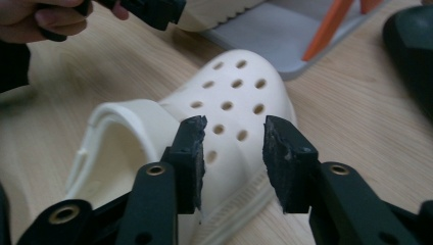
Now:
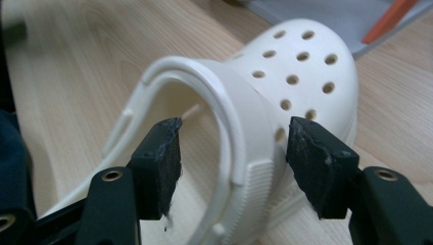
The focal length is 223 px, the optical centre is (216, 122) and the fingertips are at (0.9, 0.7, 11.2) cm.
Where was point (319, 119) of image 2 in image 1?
[250, 139]
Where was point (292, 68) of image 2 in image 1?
[227, 96]
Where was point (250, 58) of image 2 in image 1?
[192, 90]
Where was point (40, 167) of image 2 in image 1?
[17, 208]
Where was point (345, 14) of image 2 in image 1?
[287, 36]
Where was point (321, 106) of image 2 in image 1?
[252, 126]
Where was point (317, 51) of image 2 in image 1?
[249, 78]
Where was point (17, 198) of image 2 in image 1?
out of view
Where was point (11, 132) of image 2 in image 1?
out of view
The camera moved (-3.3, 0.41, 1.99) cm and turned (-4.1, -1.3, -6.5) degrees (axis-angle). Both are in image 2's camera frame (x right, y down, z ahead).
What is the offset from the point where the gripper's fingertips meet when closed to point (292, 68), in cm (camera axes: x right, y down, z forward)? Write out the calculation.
Same point in image 1: (227, 96)
Lens distortion: small
With the camera's turn undone = (227, 96) rotated by (4.1, 1.3, 6.5) degrees = (236, 81)
Shift in x = 236 - 292 = -56 px
Pixels from centre = 236 - 216 = 20 px
Depth = (focal length × move right - pixels from centre × move ahead) / shift = (223 × (-3.3) - 20 × 1.99) / (-56) = (-735.9 - 39.8) / (-56) = -775.7 / (-56) = 13.9 cm
Right of the camera = (x - centre x) × depth / focal length = (292 - 216) × 13.9 / 223 = 4.7 cm
Down from the camera = (y - centre y) × depth / focal length = (68 - 122) × 13.9 / 223 = -3.4 cm
Offset = (right, down, depth) - fingertips = (4.7, -3.4, 13.9) - (0.9, 0.7, 11.2) = (3.8, -4.1, 2.7) cm
Would the fingertips close on that exact spot? no
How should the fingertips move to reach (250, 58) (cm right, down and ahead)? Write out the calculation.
Same point in image 1: (192, 90)
Lens distortion: small
With the camera's turn undone = (192, 90) rotated by (4.1, 1.3, 6.5) degrees = (202, 71)
Shift in x = 202 - 250 = -48 px
Pixels from centre = 202 - 216 = -14 px
Depth = (focal length × move right - pixels from centre × move ahead) / shift = (223 × (-3.3) - (-14) × 1.99) / (-48) = (-735.9 - (-27.86)) / (-48) = -708.04 / (-48) = 14.8 cm
Right of the camera = (x - centre x) × depth / focal length = (250 - 216) × 14.8 / 223 = 2.3 cm
Down from the camera = (y - centre y) × depth / focal length = (58 - 122) × 14.8 / 223 = -4.2 cm
Offset = (right, down, depth) - fingertips = (2.3, -4.2, 14.8) - (0.9, 0.7, 11.2) = (1.4, -4.9, 3.6) cm
Would the fingertips close on that exact spot? no
